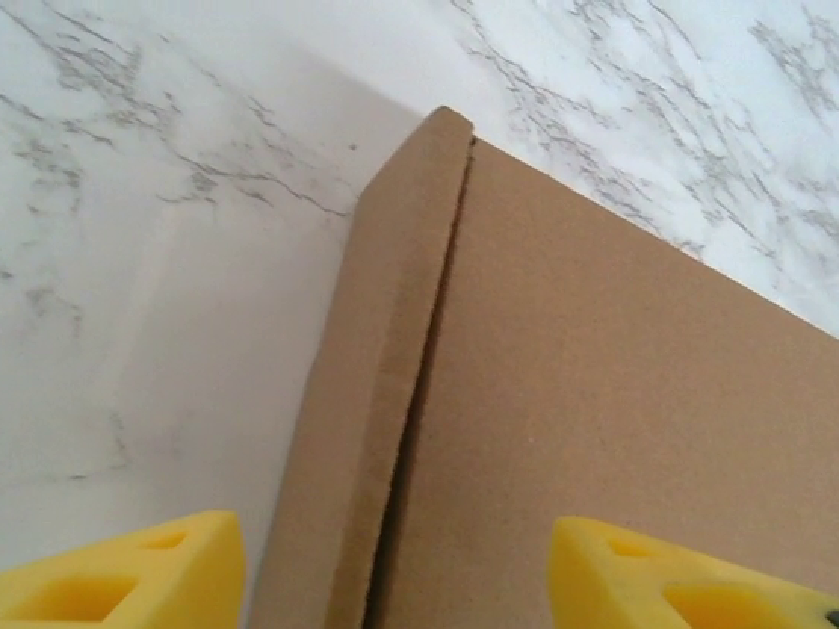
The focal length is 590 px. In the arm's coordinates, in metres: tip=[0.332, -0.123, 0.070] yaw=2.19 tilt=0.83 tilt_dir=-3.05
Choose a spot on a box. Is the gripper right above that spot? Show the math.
Box: pixel (551, 366)
Going straight down, the gripper lands at: (378, 539)
Gap right in the image ≈ 0.042 m
Gap up in the image ≈ 0.034 m
Image right, in the arm's axes = (cos(yaw), sin(yaw)) = (cos(2.19), sin(2.19)) = (-0.580, 0.814)
Image up, in the arm's axes = (-sin(yaw), cos(yaw)) = (-0.814, -0.580)
Move = gap right × image right + gap up × image up = 0.042 × (-0.580, 0.814) + 0.034 × (-0.814, -0.580) = (-0.052, 0.014) m
New position = tip + move = (0.332, -0.123) + (-0.052, 0.014) = (0.280, -0.109) m
Length of the move = √((-0.052)² + 0.014²) = 0.054 m
Lined up (within 0.02 m)? 0.054 ≥ 0.02, so no
